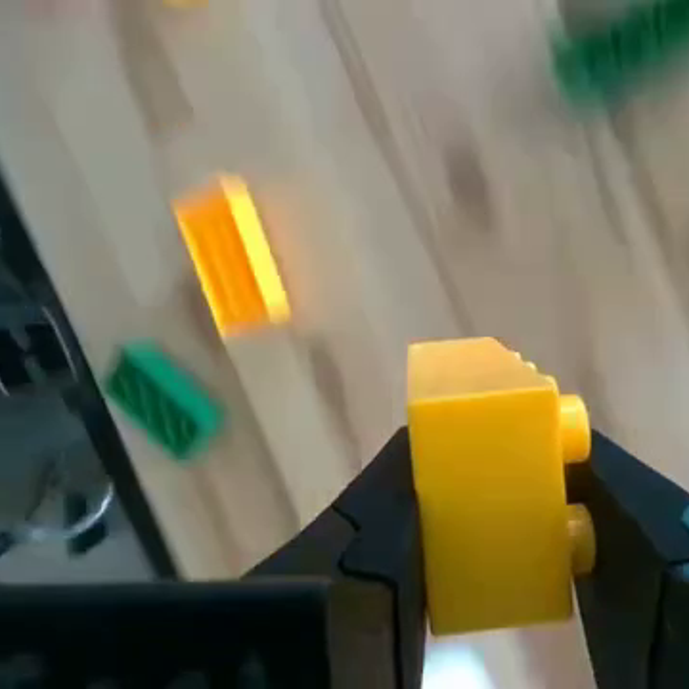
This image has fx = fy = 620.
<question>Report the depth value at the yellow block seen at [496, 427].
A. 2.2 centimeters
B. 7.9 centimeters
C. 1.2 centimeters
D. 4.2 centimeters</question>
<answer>B</answer>
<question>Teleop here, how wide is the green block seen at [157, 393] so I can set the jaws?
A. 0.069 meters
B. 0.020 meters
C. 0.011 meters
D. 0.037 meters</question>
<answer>D</answer>
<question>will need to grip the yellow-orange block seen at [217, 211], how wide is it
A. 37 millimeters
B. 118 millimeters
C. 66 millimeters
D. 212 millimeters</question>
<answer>A</answer>
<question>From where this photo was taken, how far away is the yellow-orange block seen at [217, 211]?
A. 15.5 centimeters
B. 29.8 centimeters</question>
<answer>B</answer>
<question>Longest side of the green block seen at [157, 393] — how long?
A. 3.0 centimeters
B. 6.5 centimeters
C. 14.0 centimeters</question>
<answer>B</answer>
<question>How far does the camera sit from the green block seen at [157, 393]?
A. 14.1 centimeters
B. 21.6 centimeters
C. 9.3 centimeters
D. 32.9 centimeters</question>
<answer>D</answer>
